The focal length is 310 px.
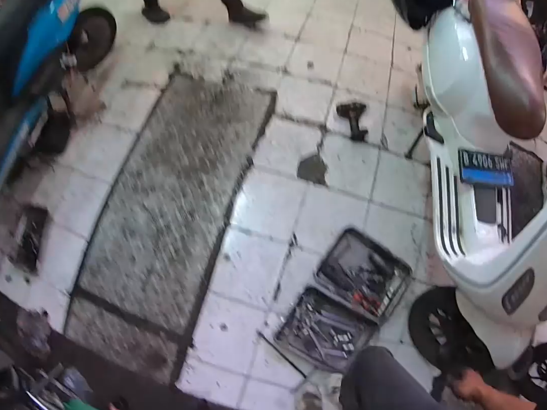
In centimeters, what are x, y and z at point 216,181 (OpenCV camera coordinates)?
(-25.1, -10.2, 135.6)

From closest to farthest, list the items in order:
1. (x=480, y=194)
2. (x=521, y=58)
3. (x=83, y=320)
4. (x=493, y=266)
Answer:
(x=493, y=266) < (x=521, y=58) < (x=480, y=194) < (x=83, y=320)

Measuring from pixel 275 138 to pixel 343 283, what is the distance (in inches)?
29.15

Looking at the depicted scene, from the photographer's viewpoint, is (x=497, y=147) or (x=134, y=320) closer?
(x=497, y=147)

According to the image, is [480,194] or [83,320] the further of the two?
[83,320]

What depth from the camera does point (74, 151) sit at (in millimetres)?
1367

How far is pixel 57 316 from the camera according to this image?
1.142 m

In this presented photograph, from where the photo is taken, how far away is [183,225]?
4.286 feet

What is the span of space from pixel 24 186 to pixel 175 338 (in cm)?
115.7

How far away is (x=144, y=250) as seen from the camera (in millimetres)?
1275

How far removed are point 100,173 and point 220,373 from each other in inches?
42.06

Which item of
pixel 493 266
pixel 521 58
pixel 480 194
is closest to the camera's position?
pixel 493 266

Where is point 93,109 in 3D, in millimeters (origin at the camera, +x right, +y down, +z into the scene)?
(-971, -512, 1411)

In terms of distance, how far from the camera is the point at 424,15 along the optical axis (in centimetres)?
99.6

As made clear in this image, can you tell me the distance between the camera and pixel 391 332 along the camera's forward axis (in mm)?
1173

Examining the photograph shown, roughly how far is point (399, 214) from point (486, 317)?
735mm

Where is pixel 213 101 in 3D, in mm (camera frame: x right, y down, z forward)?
(-300, -518, 1482)

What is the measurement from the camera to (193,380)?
3.702ft

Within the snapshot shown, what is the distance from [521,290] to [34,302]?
6.207ft

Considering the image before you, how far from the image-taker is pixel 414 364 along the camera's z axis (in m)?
1.144

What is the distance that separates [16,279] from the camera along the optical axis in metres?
1.147

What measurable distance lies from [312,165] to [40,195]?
4.635ft

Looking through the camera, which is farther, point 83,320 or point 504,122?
point 83,320
